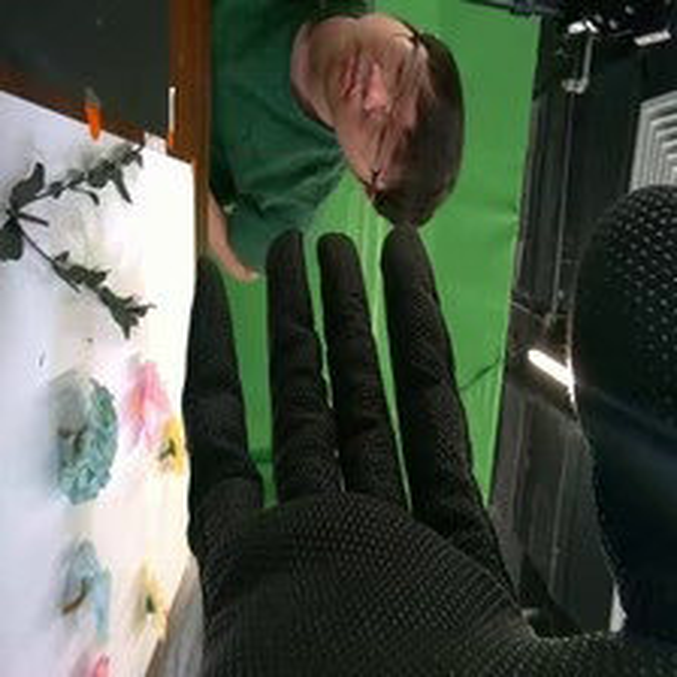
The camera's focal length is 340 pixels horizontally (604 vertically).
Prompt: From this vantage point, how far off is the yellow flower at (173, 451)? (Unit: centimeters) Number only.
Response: 37.3

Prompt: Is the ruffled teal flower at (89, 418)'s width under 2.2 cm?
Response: no

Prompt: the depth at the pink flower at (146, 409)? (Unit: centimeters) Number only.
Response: 29.9

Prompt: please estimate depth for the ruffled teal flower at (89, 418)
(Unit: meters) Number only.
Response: 0.221

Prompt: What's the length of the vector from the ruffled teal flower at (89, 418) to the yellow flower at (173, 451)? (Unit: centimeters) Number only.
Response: 15.8

